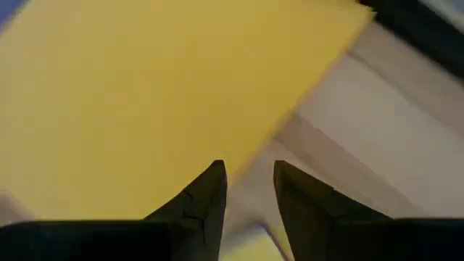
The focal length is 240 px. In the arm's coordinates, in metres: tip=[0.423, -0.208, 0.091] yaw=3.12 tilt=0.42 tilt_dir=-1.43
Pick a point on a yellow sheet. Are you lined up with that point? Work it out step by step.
Yellow sheet: at (152, 86)
Going straight down, the gripper lands at: (252, 159)
Error right in the picture ≈ -0.083 m
Error up in the picture ≈ 0.060 m
Picture right, in the arm's axes = (cos(yaw), sin(yaw)) = (cos(3.12), sin(3.12)) = (-1.000, 0.022)
Picture up, in the arm's axes = (-sin(yaw), cos(yaw)) = (-0.022, -1.000)
Move = error right × picture right + error up × picture up = -0.083 × (-1.000, 0.022) + 0.060 × (-0.022, -1.000) = (0.082, -0.062) m
Target = tip + move = (0.423, -0.208) + (0.082, -0.062) = (0.505, -0.270) m
Distance to move = √(0.082² + (-0.062)²) = 0.103 m
Lined up (within 0.02 m)? 0.103 ≥ 0.02, so no
